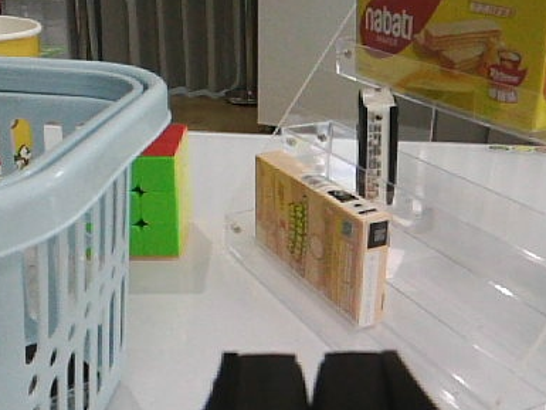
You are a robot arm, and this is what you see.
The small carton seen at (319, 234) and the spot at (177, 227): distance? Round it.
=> Approximately 5 inches.
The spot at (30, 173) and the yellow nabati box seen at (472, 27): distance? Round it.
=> Approximately 13 inches.
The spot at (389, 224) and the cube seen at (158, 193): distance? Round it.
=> Approximately 8 inches.
